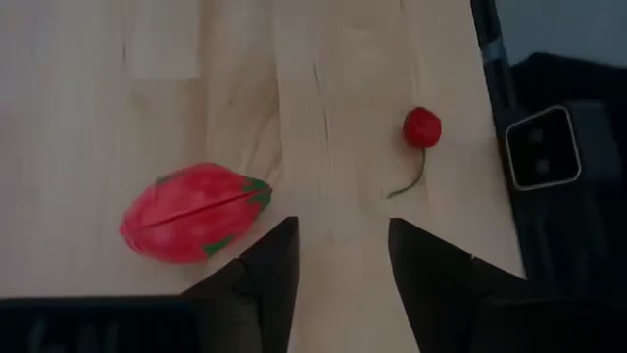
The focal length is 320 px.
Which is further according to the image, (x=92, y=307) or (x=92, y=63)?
(x=92, y=63)

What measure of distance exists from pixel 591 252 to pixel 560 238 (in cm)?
2.2

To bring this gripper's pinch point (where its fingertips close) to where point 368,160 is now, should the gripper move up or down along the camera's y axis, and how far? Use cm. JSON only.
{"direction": "up", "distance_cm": 3.2}

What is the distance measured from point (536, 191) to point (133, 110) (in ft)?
0.885

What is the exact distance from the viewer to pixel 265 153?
8.04 inches

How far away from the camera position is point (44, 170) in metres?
0.187

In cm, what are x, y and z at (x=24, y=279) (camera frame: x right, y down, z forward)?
(-16.0, 5.5, 17.3)

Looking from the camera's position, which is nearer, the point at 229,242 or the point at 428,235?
the point at 428,235

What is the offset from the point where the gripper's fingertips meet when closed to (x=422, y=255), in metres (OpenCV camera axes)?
(0.017, 0.000, -0.030)

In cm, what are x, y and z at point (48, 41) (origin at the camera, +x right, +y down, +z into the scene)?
(-17.5, -9.0, 20.6)

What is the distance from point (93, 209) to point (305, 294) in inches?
5.30

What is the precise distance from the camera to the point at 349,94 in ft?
0.724

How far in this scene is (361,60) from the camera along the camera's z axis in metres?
0.228

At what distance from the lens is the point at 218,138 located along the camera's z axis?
0.666 ft

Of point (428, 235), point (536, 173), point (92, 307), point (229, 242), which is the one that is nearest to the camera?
point (92, 307)

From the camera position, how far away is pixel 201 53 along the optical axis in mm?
215

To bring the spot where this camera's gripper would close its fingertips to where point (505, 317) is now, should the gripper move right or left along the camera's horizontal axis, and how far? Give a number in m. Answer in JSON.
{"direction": "right", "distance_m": 0.021}

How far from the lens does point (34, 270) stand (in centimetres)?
17.5

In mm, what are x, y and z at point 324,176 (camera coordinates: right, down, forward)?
(6, -2, 205)

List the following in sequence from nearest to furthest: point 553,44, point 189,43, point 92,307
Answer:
point 92,307
point 189,43
point 553,44

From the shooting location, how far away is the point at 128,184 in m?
0.191

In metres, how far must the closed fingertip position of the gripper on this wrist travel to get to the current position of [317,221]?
0.089

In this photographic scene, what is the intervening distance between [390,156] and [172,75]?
0.155 metres

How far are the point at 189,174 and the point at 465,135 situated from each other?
18.4 cm

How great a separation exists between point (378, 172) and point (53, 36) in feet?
0.761

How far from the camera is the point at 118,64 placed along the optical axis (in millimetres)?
207
